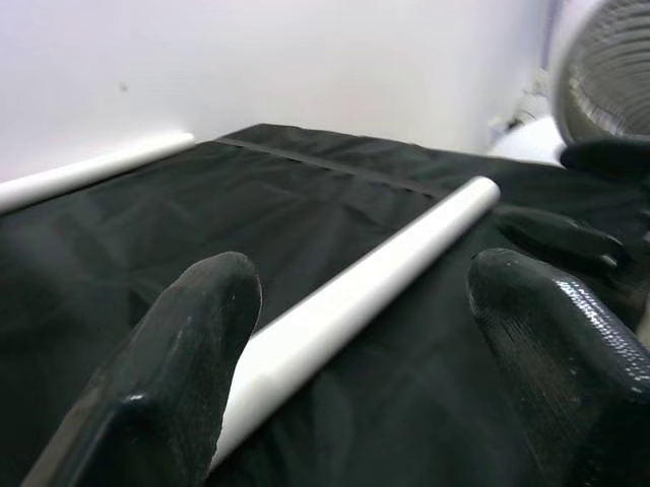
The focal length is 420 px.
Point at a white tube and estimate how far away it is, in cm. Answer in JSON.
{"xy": [280, 357], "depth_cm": 19.6}
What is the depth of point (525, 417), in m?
0.075
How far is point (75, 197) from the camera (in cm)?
49.2
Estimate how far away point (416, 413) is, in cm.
19.1
